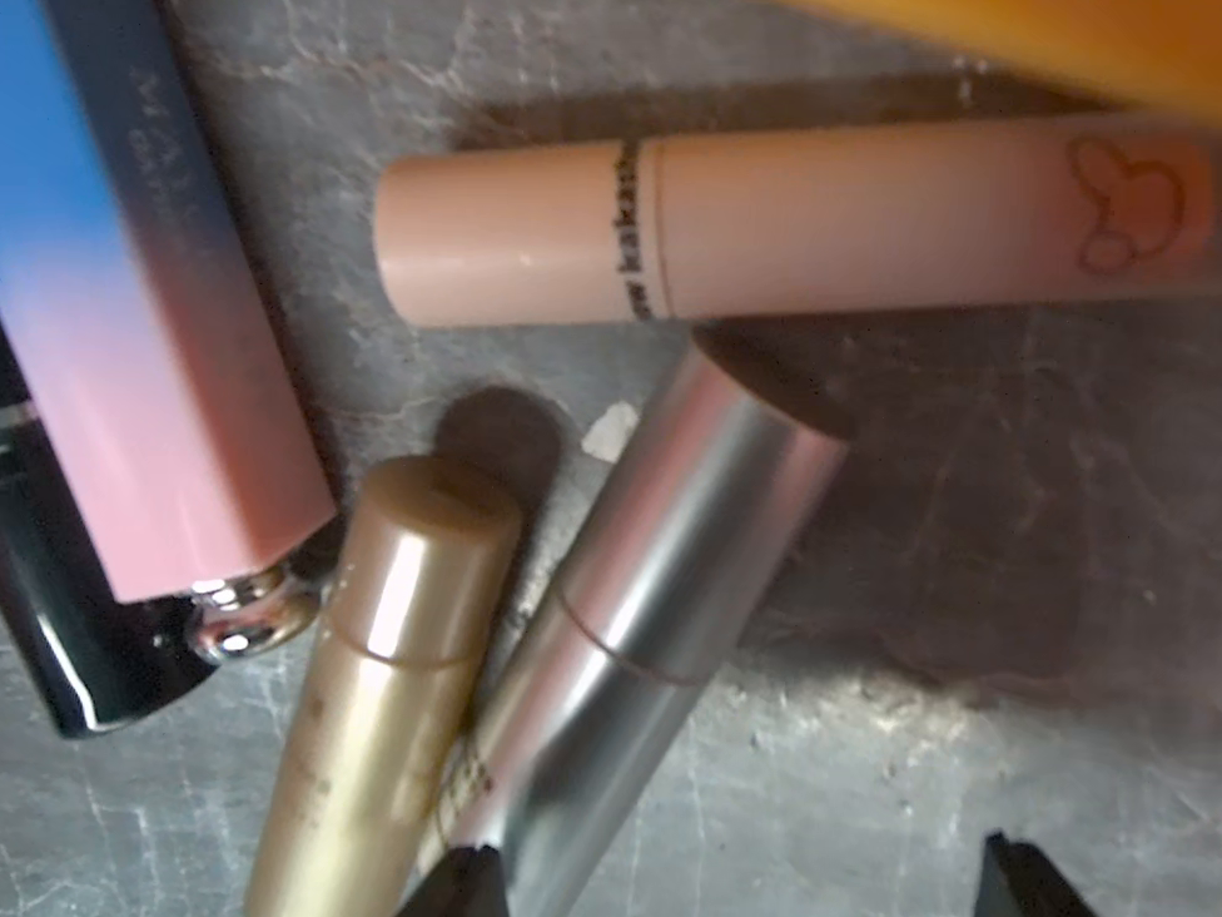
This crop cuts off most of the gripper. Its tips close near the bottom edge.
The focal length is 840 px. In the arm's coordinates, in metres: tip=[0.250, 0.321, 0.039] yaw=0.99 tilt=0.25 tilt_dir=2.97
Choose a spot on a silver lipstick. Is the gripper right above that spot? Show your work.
Silver lipstick: pixel (651, 620)
Where the gripper would land: (756, 749)
Offset right in the picture ≈ -0.011 m
Offset up in the picture ≈ 0.028 m
Picture right, in the arm's axes = (cos(yaw), sin(yaw)) = (cos(0.99), sin(0.99)) = (0.549, 0.836)
Picture up, in the arm's axes = (-sin(yaw), cos(yaw)) = (-0.836, 0.549)
Move = offset right × picture right + offset up × picture up = -0.011 × (0.549, 0.836) + 0.028 × (-0.836, 0.549) = (-0.029, 0.006) m
Target = tip + move = (0.250, 0.321) + (-0.029, 0.006) = (0.221, 0.327) m
Length of the move = √((-0.029)² + 0.006²) = 0.030 m
Lined up (within 0.02 m)? 0.030 ≥ 0.02, so no
